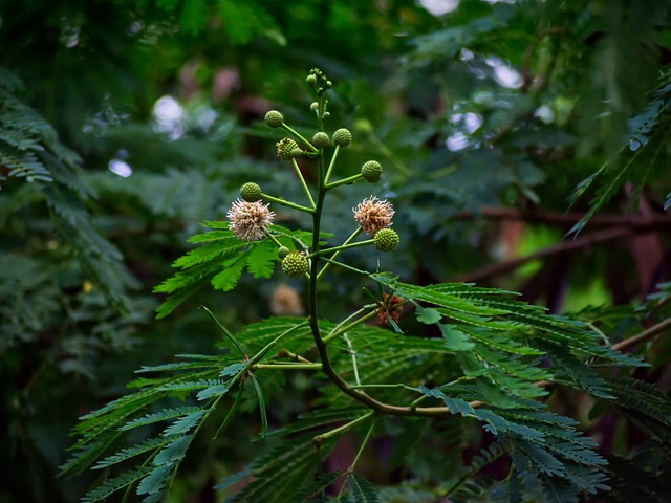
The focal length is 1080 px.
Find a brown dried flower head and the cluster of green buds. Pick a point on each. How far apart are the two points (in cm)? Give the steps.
Brown dried flower head: pixel (250, 219), depth ≈ 49.8 cm
Cluster of green buds: pixel (311, 154), depth ≈ 47.2 cm
Offset across the image ≈ 4.0 cm
Depth offset = 49.8 - 47.2 = 2.6 cm
Straight-line distance = √(offset across the image² + depth offset²) = √(4.0² + 2.6²) = 4.8 cm
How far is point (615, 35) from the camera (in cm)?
41.9
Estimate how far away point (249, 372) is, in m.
0.49
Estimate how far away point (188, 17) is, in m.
0.69
